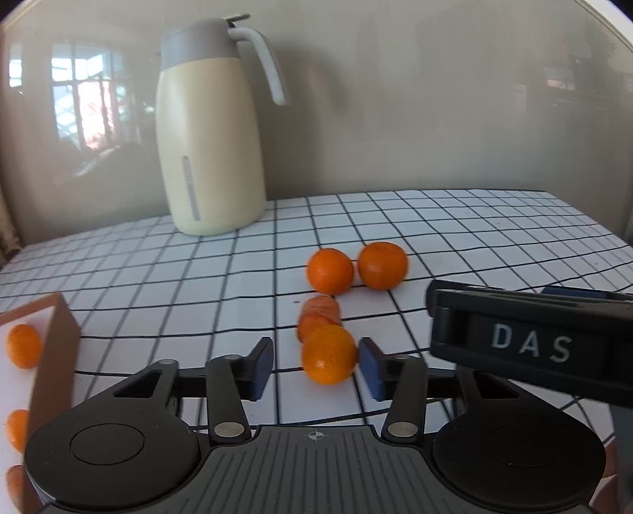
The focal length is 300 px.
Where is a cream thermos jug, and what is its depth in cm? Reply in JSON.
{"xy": [207, 134], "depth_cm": 29.1}
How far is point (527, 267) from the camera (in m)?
0.260
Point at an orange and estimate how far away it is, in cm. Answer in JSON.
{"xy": [383, 263], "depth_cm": 22.9}
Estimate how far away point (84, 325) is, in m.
0.216
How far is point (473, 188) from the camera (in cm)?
50.4
